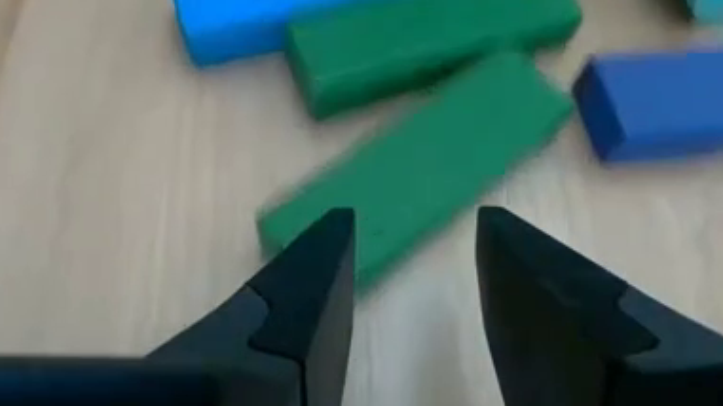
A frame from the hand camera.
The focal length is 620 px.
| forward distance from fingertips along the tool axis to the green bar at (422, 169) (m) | 0.025 |
